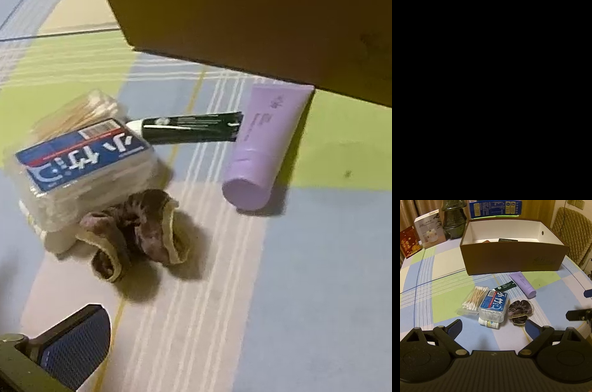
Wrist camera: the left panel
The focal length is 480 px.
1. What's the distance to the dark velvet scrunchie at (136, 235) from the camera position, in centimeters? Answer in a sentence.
The dark velvet scrunchie at (136, 235) lies at roughly 26.1cm from the camera.
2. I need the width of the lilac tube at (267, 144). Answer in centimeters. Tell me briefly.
The true width of the lilac tube at (267, 144) is 3.2cm.
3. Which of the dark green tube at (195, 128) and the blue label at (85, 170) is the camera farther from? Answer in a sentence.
Comparing the dark green tube at (195, 128) with the blue label at (85, 170), the object at greater depth is the dark green tube.
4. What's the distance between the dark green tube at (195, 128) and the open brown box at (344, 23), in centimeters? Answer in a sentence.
The straight-line distance between the dark green tube at (195, 128) and the open brown box at (344, 23) is 12.2cm.
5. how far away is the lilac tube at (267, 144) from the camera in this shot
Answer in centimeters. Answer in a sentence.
From the lens, the lilac tube at (267, 144) is about 28.4cm away.
